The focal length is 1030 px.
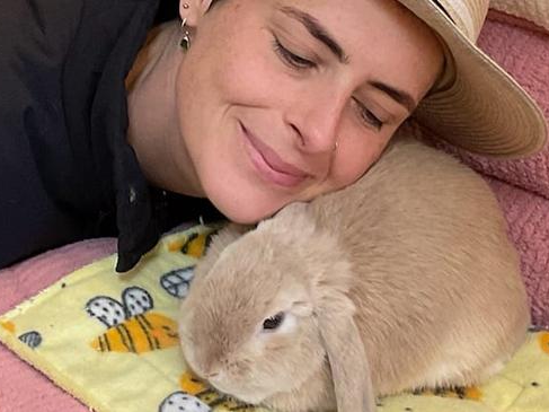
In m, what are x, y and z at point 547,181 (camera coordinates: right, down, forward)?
(0.32, -0.03, 1.22)

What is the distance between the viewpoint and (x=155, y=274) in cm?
117

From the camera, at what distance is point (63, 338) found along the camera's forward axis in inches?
40.9

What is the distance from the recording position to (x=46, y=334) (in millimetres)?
1038

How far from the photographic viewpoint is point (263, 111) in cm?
104

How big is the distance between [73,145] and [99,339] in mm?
237

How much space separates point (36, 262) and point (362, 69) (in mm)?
428

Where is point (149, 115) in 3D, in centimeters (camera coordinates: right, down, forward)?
(-15, -10, 120)

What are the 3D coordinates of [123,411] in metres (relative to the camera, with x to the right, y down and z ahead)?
(-0.14, 0.19, 0.97)

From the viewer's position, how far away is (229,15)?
107 cm

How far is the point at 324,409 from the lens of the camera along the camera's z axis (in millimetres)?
995

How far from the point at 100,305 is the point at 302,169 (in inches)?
10.1

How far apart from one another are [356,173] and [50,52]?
14.3 inches

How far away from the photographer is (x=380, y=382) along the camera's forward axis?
100cm

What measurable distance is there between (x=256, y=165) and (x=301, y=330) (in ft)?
0.62

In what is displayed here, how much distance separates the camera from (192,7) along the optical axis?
112cm

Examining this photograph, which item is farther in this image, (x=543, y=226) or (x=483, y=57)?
(x=543, y=226)

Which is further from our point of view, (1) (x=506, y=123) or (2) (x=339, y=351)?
(1) (x=506, y=123)

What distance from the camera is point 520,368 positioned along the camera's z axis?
1.10 m

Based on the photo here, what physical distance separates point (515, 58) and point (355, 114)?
0.28m

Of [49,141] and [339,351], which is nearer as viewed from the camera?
[339,351]
